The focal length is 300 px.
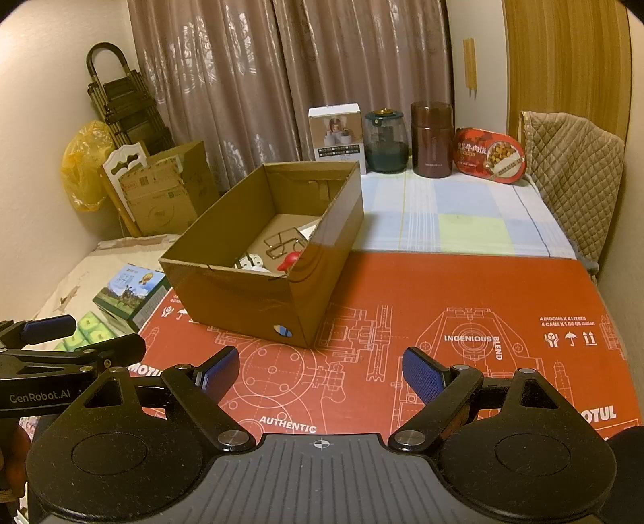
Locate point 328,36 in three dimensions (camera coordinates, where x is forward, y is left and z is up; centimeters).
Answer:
(121.5, -3.9, 128.7)

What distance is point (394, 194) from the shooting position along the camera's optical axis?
26.92 inches

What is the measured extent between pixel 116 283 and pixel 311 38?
146.8 cm

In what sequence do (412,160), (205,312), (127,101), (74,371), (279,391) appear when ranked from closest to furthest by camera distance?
(74,371), (279,391), (205,312), (412,160), (127,101)

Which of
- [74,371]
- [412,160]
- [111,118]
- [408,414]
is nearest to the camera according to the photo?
[74,371]

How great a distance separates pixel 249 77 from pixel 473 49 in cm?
121.1

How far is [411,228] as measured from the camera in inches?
22.37

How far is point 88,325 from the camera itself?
77.6 cm

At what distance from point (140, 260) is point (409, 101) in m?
1.559

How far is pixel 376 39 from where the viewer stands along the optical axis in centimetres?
117.4

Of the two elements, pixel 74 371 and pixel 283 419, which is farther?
pixel 283 419

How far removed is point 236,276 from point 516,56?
891 mm

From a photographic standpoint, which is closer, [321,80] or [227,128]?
[321,80]

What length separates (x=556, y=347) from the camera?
31.4 cm

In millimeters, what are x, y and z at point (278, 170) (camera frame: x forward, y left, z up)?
(602, 91, 229)

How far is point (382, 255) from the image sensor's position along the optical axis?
1.720 ft

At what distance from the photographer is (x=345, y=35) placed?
1.200 m

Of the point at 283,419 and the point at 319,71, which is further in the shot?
the point at 319,71

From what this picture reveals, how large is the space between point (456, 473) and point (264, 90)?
6.073ft

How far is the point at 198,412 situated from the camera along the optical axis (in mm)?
65

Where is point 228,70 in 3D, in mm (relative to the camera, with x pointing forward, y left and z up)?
(1412, 549, 1236)

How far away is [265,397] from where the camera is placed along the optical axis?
1.143 ft

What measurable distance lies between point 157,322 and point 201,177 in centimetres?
103.2
